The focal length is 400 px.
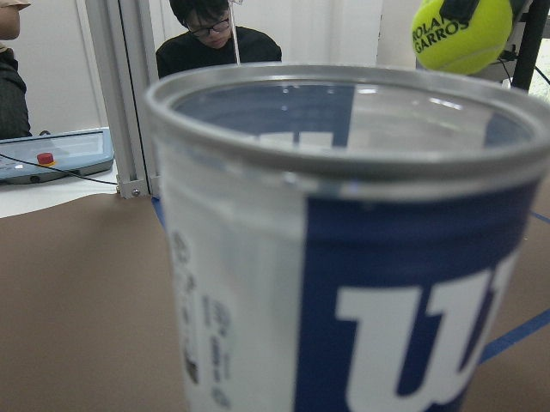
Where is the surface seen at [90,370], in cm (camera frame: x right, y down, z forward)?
(-13.1, 11.6, 28.3)

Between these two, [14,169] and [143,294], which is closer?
[143,294]

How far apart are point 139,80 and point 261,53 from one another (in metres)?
1.102

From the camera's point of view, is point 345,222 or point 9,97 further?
point 9,97

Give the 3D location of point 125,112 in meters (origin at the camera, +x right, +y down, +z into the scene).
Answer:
(-0.173, -0.110, 0.459)

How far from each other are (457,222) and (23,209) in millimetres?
761

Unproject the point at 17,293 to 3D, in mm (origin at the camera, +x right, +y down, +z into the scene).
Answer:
(-230, 76, 355)

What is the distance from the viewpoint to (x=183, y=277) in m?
0.138

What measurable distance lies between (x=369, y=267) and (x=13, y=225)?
474mm

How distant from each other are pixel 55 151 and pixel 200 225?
2.923 feet

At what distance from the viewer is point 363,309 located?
0.383 feet

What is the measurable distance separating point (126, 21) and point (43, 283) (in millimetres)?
279

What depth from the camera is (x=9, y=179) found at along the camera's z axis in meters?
0.770

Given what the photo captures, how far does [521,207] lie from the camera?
7.11 inches

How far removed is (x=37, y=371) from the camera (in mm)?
282

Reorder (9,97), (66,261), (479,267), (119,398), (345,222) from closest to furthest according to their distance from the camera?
(345,222), (479,267), (119,398), (66,261), (9,97)

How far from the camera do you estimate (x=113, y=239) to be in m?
0.431

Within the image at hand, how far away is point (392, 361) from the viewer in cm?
12.6

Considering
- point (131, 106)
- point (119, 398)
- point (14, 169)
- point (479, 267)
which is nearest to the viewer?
point (479, 267)

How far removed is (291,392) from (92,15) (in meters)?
0.412

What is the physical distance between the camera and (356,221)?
0.106 m

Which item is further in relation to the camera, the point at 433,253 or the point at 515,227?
the point at 515,227

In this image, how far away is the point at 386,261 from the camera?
11.3 centimetres
